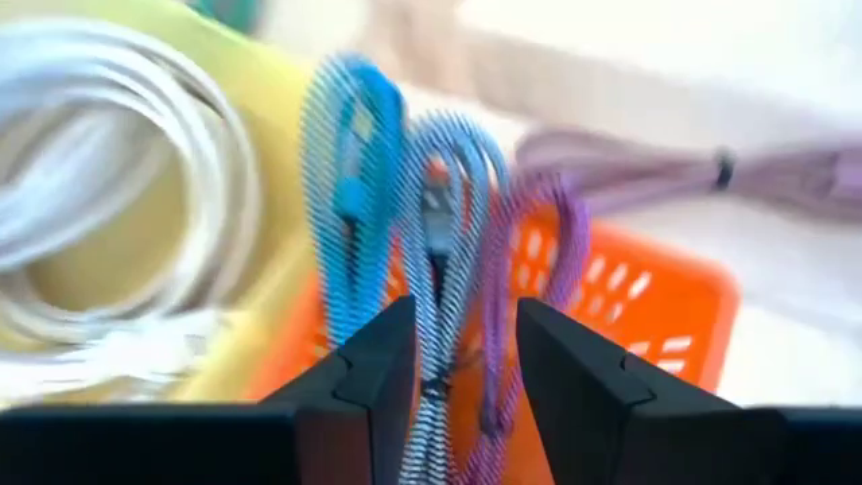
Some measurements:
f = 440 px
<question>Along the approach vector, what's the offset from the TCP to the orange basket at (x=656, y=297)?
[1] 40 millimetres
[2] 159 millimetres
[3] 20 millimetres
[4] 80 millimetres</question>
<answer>[3]</answer>
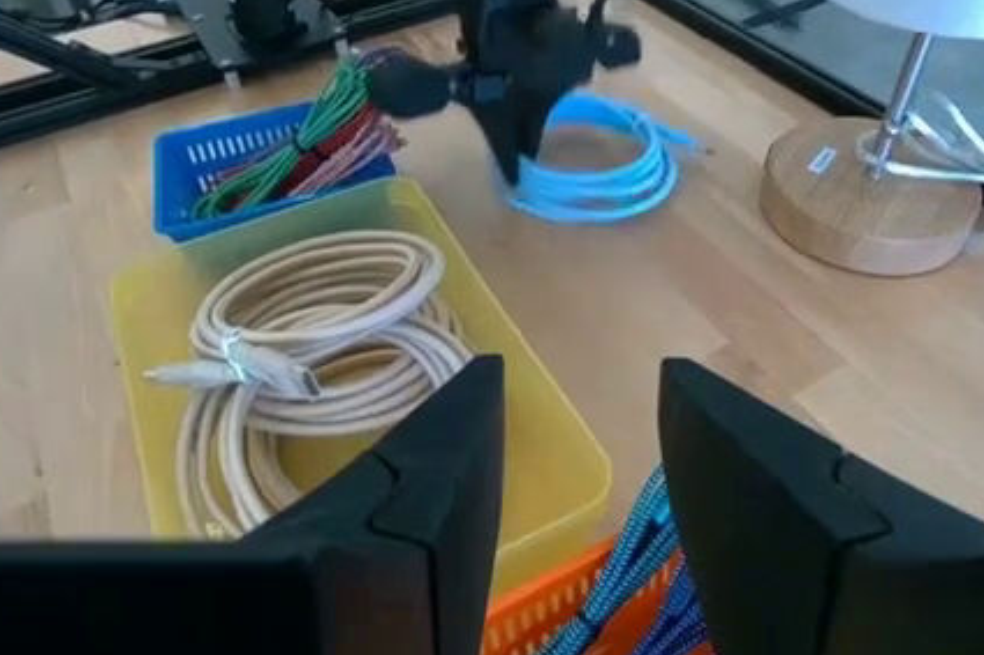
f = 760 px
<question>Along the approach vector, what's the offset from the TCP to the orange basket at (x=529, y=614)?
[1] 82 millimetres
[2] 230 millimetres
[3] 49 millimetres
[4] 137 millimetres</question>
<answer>[4]</answer>
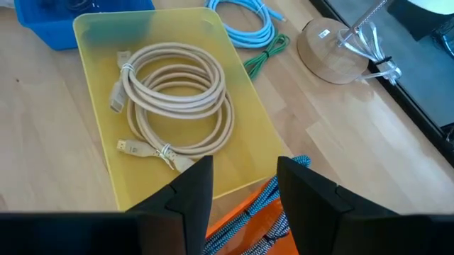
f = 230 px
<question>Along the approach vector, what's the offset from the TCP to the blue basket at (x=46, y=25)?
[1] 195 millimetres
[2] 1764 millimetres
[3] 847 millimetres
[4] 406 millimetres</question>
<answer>[1]</answer>
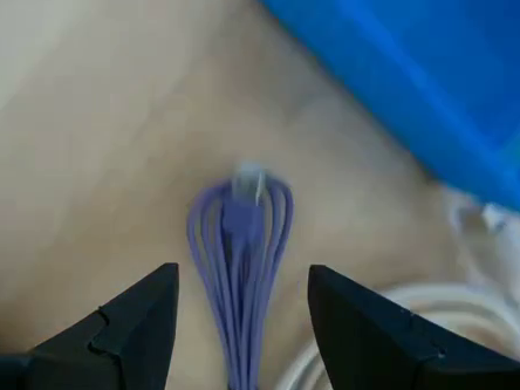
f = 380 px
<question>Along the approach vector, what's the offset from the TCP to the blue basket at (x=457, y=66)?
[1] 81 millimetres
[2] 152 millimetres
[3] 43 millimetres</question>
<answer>[1]</answer>
